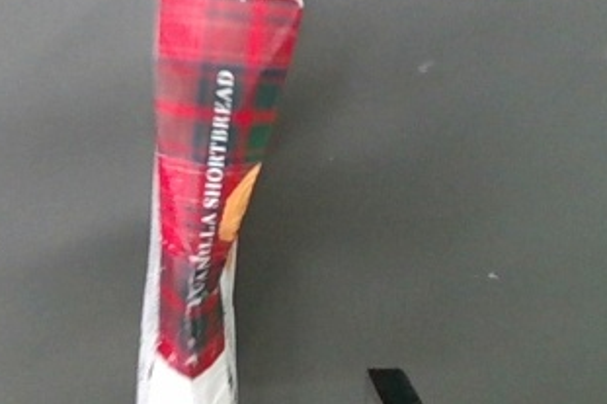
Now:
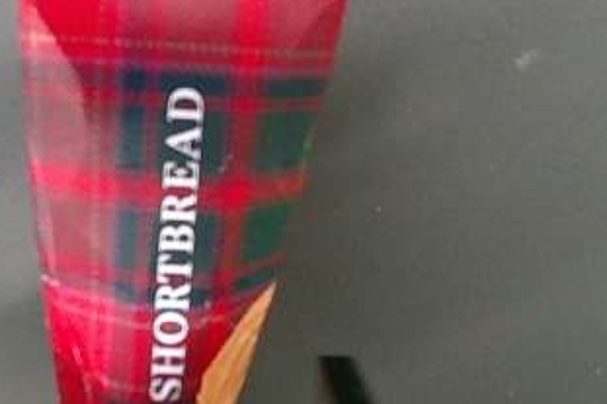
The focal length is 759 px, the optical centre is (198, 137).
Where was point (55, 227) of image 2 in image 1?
[159, 134]
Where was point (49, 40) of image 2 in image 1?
[169, 49]
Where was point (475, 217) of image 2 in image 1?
[392, 166]
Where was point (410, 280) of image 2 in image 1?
[349, 205]
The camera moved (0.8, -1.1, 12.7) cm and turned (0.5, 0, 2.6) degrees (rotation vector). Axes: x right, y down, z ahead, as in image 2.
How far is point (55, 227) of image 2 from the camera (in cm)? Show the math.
In image 1: (159, 134)
Lens distortion: small
Without the rotation = (159, 134) rotated by (-0.5, 0, -2.6) degrees = (159, 142)
Shift in x = 159 − 55 = 104 px
Pixels from centre = 159 − 198 = -39 px
Depth = (focal length × move right − pixels from centre × move ahead) ÷ shift = (759 × 0.8 − (-39) × 12.7) ÷ 104 = (607.2 − (-495.3)) ÷ 104 = 1102.5 ÷ 104 = 10.6 cm
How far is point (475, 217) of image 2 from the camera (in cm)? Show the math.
In image 1: (392, 166)
Lens distortion: small
Without the rotation = (392, 166) rotated by (-0.5, 0, -2.6) degrees = (393, 164)
Shift in x = 393 − 475 = -82 px
Pixels from centre = 393 − 198 = 195 px
Depth = (focal length × move right − pixels from centre × move ahead) ÷ shift = (759 × 0.8 − 195 × 12.7) ÷ (-82) = (607.2 − 2476.5) ÷ (-82) = -1869.3 ÷ (-82) = 22.8 cm
